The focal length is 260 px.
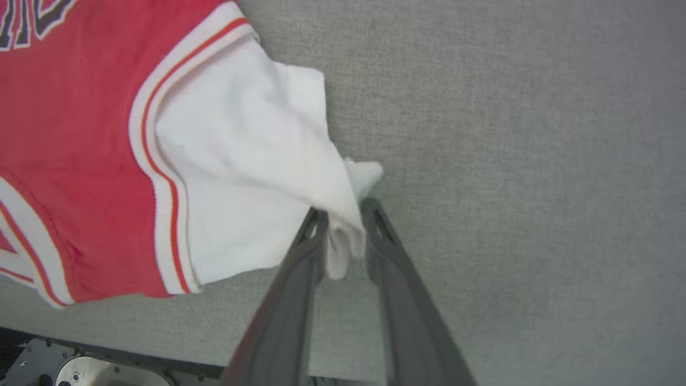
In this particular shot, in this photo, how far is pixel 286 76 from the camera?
128 mm

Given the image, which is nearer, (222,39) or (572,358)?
(222,39)

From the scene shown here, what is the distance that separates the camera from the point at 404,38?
0.438 feet

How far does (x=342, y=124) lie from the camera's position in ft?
0.444

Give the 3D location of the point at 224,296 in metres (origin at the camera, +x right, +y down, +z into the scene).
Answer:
(-0.064, 0.058, 0.142)

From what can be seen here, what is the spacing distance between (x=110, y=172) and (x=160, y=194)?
2.8 centimetres

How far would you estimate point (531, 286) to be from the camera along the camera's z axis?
146 millimetres

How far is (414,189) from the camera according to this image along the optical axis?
5.46 inches

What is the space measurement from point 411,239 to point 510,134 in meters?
0.078

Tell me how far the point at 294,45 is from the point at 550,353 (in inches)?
8.97

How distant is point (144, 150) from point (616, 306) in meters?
0.280

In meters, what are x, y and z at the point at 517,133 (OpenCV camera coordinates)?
(0.096, -0.031, 0.140)

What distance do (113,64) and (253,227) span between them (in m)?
0.103

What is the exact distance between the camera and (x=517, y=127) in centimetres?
14.0

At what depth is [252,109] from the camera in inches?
4.83

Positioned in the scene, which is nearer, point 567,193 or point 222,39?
point 222,39

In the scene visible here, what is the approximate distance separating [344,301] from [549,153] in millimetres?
141

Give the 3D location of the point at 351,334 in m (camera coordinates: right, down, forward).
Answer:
(0.006, 0.082, 0.147)

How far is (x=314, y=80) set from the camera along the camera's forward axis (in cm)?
12.7

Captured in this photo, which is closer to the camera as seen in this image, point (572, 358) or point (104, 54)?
point (104, 54)

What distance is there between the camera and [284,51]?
132 mm
